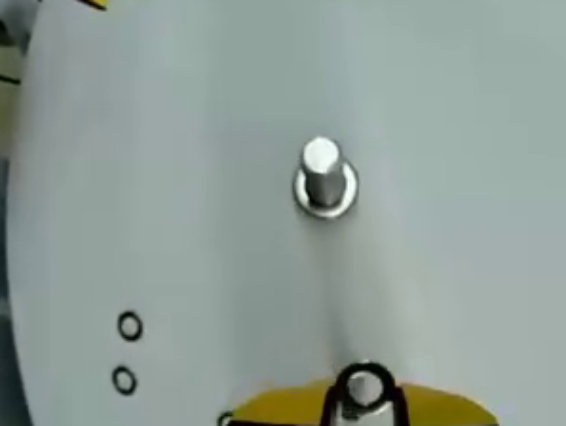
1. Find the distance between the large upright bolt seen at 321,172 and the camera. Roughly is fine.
approximately 165 mm
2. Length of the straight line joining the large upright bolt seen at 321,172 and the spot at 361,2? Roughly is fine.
approximately 167 mm
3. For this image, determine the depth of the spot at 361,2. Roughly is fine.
approximately 258 mm
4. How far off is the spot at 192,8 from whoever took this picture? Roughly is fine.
approximately 277 mm
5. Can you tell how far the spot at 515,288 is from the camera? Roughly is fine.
approximately 203 mm
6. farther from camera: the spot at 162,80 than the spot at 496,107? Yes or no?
yes
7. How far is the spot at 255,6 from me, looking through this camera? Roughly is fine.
approximately 269 mm
